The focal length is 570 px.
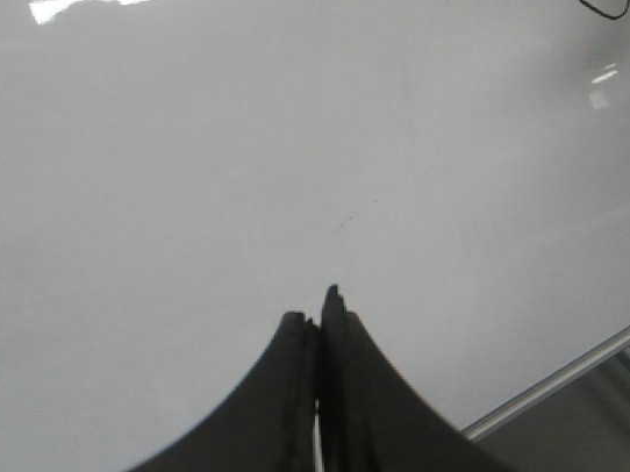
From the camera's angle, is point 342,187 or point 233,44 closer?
point 233,44

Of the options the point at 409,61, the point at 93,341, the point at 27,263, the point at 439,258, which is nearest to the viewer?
the point at 27,263

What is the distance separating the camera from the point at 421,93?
0.341 m

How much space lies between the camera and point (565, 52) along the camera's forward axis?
37.9cm

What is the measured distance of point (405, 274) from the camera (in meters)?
0.370

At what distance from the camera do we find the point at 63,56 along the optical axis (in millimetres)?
256

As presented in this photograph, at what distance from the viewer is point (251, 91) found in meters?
0.296

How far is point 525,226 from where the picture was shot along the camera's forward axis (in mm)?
402

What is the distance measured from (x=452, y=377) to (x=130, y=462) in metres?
0.224

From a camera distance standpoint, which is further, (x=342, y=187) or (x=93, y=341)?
(x=342, y=187)

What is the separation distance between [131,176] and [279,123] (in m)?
0.082

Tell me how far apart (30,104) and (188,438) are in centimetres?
22.7

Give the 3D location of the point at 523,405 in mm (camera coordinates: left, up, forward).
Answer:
(-167, -135, 459)

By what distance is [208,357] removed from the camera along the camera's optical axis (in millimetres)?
325

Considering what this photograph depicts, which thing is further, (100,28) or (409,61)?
(409,61)

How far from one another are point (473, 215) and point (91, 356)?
24.8cm

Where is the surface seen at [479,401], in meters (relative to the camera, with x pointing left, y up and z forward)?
(-0.125, -0.126, 0.438)

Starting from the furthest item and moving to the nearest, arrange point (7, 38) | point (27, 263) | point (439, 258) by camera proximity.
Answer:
point (439, 258), point (27, 263), point (7, 38)

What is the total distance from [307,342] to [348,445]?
34mm

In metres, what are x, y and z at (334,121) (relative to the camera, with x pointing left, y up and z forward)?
(-0.011, 0.065, 0.321)

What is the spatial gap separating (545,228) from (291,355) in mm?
351

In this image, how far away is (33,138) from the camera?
0.851ft

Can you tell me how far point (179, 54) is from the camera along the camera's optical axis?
277 millimetres
